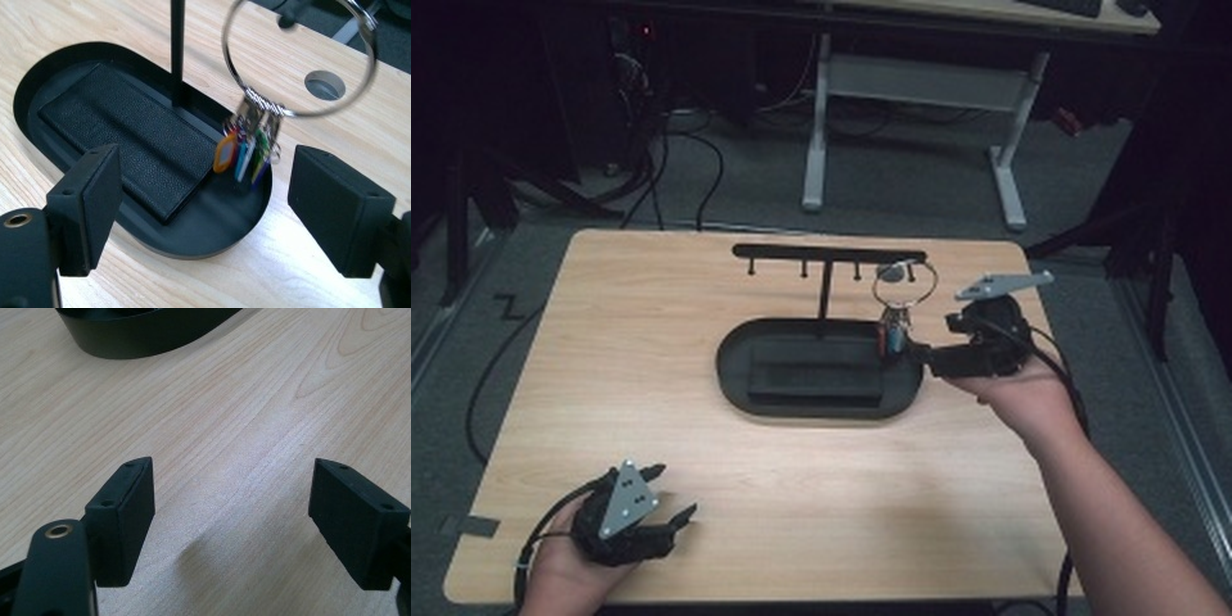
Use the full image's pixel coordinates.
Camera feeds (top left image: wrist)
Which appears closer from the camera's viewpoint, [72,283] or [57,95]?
[72,283]

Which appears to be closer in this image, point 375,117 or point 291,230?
point 291,230

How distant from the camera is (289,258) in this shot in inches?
10.13

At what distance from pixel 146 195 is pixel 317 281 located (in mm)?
169

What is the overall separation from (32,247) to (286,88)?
34.5cm

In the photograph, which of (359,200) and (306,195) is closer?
(359,200)

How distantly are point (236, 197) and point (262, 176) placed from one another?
0.033 m

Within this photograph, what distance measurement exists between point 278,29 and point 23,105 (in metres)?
0.347

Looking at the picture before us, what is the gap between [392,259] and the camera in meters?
0.069

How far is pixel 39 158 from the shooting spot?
0.280 metres

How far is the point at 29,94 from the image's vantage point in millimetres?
305

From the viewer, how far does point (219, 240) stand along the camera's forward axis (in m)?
0.256

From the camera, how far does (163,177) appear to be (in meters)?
0.265

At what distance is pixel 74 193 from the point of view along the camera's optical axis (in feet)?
0.222

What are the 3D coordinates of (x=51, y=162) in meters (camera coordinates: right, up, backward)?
(-0.157, -0.008, -0.271)

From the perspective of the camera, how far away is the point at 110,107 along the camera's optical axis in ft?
0.984

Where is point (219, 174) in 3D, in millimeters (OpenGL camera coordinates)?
(14, -20, -285)

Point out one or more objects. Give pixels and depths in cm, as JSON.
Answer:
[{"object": "thin post", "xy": [179, 51], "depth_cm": 25.6}]
